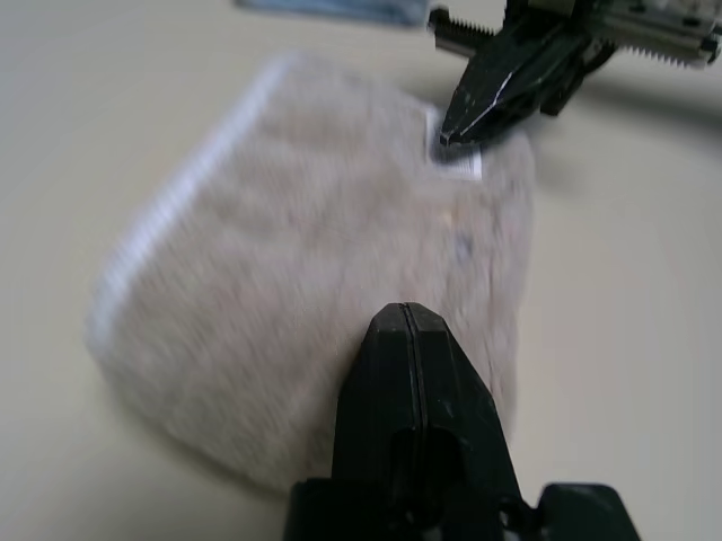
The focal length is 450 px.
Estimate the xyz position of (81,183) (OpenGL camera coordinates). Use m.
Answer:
(-0.128, 0.042, -0.202)

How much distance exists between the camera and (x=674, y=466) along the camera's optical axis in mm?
141

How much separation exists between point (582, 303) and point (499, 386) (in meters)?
0.057

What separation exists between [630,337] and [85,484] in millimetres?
190

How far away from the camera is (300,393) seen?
11.8 cm

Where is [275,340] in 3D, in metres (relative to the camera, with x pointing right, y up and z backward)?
(-0.023, -0.018, -0.122)

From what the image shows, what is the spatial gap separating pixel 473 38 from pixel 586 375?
0.166m

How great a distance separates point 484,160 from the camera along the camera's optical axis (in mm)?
202

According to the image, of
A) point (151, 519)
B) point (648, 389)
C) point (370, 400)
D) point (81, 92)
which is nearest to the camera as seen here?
point (370, 400)

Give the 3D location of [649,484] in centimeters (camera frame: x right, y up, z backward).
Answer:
(8.9, -6.5, -13.7)

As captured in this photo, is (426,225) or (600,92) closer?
(426,225)

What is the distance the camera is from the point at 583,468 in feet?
0.456

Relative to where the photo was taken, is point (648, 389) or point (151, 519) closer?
point (151, 519)

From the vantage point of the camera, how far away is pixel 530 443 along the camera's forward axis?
14.3 cm

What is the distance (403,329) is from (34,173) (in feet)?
0.660

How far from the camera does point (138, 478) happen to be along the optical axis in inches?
4.91

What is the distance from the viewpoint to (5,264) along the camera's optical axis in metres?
0.171

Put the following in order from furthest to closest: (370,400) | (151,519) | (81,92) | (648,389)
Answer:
(81,92) > (648,389) > (151,519) > (370,400)

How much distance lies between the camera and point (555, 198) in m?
0.217

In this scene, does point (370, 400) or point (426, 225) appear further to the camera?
point (426, 225)

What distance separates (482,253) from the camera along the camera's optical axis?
0.177 m

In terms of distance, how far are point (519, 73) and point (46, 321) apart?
20.7 centimetres

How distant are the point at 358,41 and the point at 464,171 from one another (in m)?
0.168
